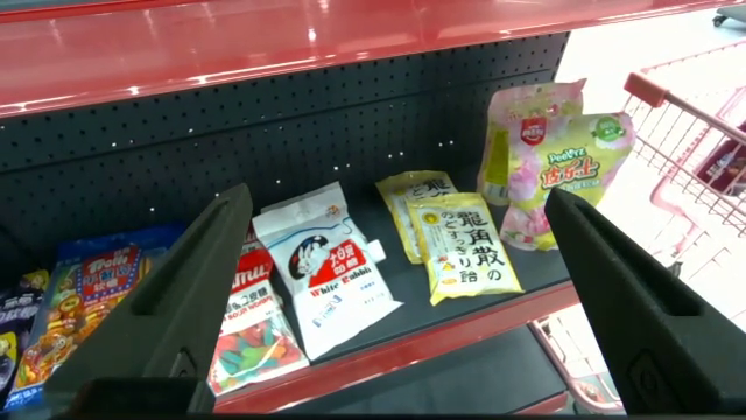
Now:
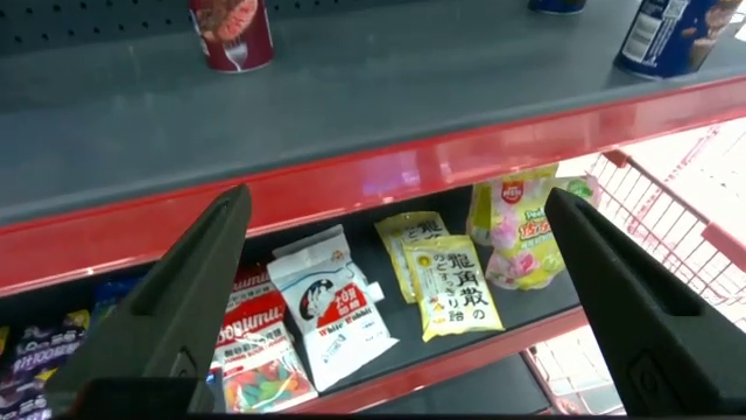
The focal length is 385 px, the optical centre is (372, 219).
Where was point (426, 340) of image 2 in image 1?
[434, 303]
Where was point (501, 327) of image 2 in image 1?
[520, 289]
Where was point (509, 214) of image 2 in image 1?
[530, 156]
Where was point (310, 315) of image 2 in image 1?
[301, 274]
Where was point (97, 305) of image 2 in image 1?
[58, 264]
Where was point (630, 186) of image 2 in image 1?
[668, 126]
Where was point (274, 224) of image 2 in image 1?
[231, 73]
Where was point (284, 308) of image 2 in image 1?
[272, 266]
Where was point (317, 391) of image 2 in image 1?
[308, 359]
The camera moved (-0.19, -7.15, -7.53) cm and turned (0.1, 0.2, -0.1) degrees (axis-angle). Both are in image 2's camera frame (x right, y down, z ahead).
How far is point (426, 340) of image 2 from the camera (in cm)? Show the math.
In image 1: (434, 303)
Lens distortion: small
Corrected for the turn = (434, 303) rotated by (-0.1, -0.2, 0.1) degrees = (432, 304)
Disparity in y = 304 − 340 = -36 px
Pixels from centre = 304 − 219 = 85 px
Depth = (focal length × move down − pixels from centre × move ahead) / disparity = (385 × (-7.15) − 85 × (-7.53)) / (-36) = (-2752.75 − (-640.05)) / (-36) = -2112.7 / (-36) = 58.7 cm
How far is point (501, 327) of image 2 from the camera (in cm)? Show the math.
In image 1: (520, 289)
Lens distortion: small
Corrected for the turn = (520, 289) rotated by (-0.1, -0.2, 0.1) degrees = (518, 290)
Disparity in y = 290 − 327 = -37 px
Pixels from centre = 290 − 219 = 71 px
Depth = (focal length × move down − pixels from centre × move ahead) / disparity = (385 × (-7.15) − 71 × (-7.53)) / (-37) = (-2752.75 − (-534.63)) / (-37) = -2218.12 / (-37) = 59.9 cm
